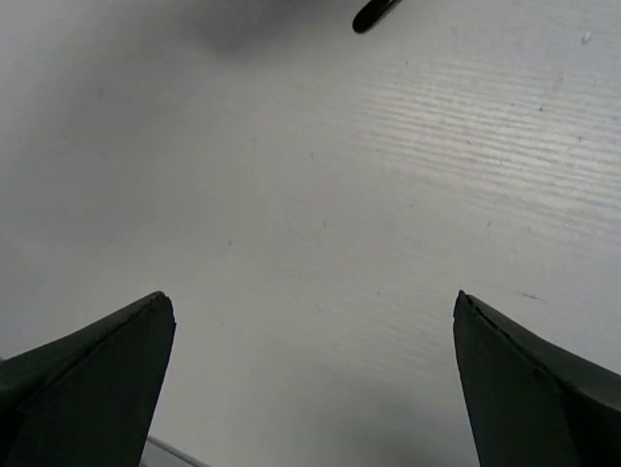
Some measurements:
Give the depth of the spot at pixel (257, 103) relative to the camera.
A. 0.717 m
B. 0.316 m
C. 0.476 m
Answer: B. 0.316 m
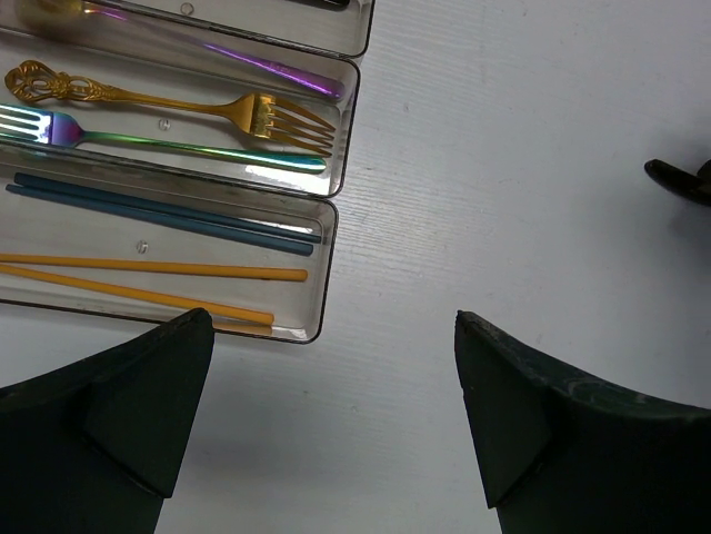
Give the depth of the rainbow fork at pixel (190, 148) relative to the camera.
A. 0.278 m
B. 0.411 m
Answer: A. 0.278 m
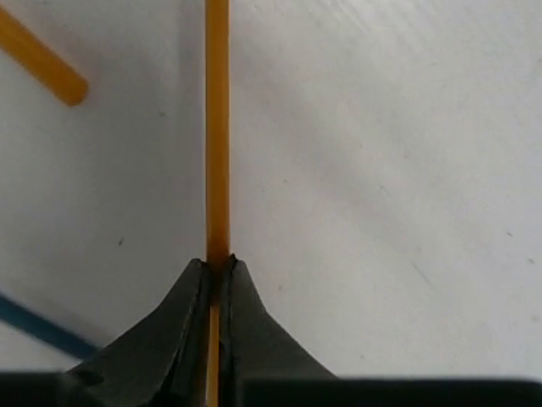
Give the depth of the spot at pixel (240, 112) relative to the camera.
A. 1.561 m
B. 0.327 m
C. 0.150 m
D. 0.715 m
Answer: C. 0.150 m
